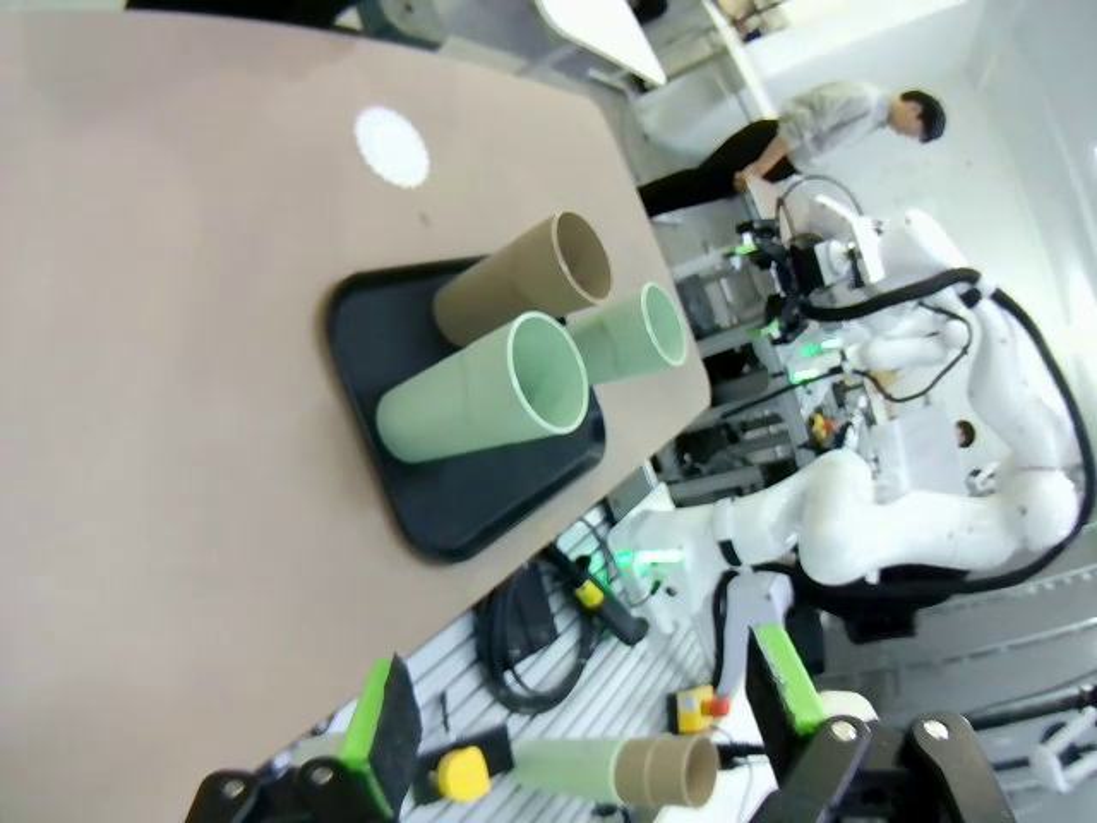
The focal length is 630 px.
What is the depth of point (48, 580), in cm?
27.0
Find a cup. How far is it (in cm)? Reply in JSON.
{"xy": [554, 270], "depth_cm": 49.5}
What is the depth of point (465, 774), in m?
0.599
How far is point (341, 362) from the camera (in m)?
0.472
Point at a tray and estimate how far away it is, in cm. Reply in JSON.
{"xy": [455, 504], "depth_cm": 54.8}
